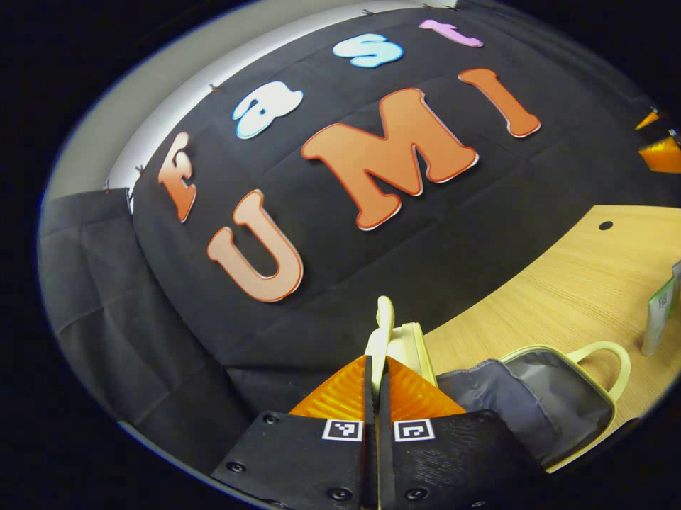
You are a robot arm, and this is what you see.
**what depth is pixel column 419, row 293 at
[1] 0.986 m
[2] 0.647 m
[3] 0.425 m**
[2] 0.647 m

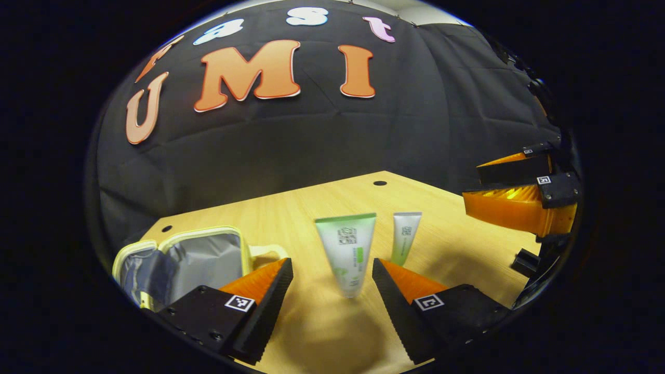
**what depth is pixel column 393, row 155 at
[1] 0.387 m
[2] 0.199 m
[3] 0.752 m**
[3] 0.752 m

